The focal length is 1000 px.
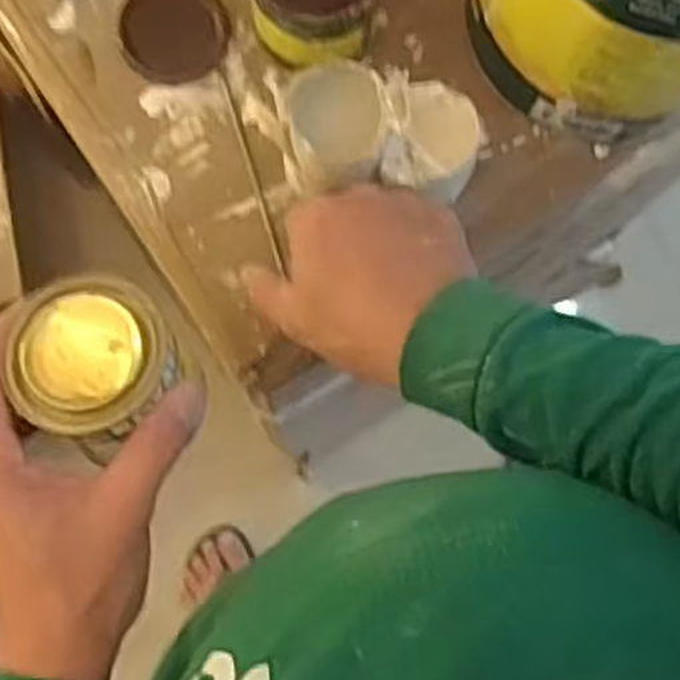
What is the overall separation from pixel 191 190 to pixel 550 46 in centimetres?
21.3

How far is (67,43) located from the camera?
1.912 feet

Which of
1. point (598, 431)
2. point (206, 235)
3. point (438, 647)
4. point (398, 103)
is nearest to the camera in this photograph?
point (438, 647)

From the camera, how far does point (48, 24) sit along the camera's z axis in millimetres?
584

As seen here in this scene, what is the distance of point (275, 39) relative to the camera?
559 millimetres

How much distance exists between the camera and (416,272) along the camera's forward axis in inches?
18.48

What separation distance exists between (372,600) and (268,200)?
0.30m

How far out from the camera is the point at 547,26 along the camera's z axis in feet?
1.61

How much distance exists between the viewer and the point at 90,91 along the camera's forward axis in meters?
0.58

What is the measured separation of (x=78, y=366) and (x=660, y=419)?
245 millimetres

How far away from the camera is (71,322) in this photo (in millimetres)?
440

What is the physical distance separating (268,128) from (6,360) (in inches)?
6.70

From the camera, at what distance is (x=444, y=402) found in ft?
1.44

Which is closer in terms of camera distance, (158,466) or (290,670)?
(290,670)

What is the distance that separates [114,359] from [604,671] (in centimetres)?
24.7

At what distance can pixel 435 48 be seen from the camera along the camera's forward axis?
58.8 cm

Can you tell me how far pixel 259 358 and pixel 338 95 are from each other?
0.15 metres

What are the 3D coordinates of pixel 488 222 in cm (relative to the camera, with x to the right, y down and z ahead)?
(8.9, -7.0, 59.4)

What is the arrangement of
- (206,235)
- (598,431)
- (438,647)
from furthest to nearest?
1. (206,235)
2. (598,431)
3. (438,647)

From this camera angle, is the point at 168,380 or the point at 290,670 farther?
the point at 168,380

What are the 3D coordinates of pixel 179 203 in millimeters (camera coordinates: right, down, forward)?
(-91, -78, 576)

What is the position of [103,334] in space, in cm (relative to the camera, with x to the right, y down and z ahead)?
(-10.2, -0.2, 43.7)

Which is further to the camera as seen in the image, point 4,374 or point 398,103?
point 398,103
